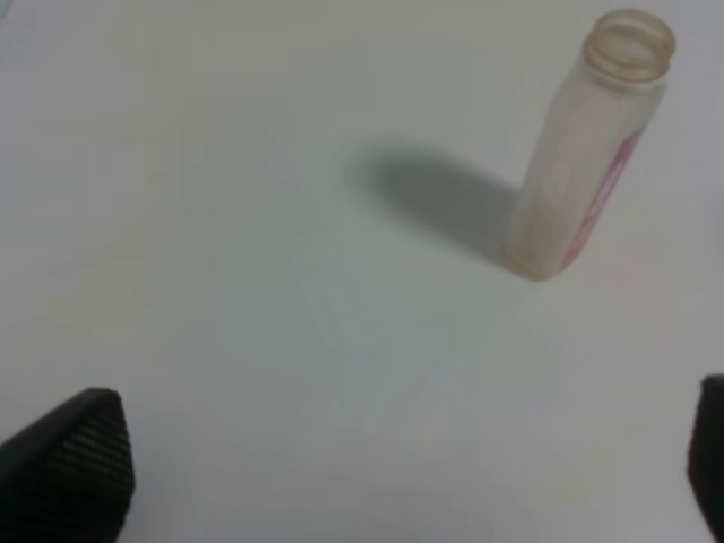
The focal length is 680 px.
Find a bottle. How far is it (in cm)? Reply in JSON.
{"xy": [606, 101], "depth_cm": 30.2}
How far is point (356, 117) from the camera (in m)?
0.487
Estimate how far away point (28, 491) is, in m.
0.093
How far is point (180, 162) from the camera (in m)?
0.452
